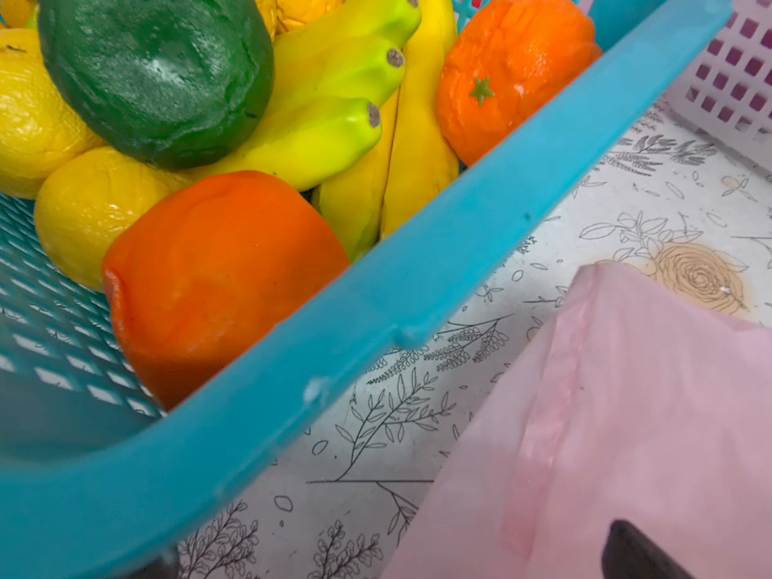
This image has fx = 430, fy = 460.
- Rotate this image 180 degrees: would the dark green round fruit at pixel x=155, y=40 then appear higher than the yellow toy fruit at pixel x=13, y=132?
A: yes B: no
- B
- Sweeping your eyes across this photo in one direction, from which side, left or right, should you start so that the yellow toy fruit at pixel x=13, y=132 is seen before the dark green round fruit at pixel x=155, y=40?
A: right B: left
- B
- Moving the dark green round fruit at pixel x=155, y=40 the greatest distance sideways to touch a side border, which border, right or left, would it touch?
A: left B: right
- B
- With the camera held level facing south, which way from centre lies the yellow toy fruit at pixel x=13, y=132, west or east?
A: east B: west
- A
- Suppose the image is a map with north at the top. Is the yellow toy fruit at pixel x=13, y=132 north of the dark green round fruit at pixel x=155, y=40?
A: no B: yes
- A
